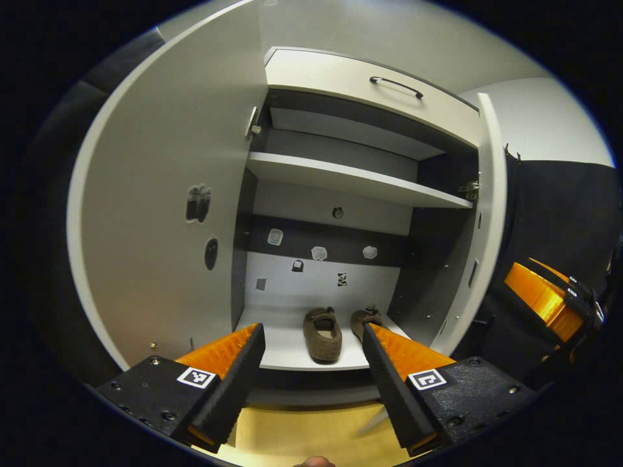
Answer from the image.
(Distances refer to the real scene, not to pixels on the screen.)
* **Euclidean the point at <443, 208>–the point at <301, 313>:** 55.0cm
* **Euclidean the point at <366, 185>–the point at <427, 277>:** 34.0cm
* **Euclidean the point at <282, 342>–the point at <282, 306>:** 17.5cm
* **distance from camera to the point at <282, 306>:** 62.0cm
* **camera proximity the point at <301, 313> vs the point at <443, 208>:** the point at <443, 208>
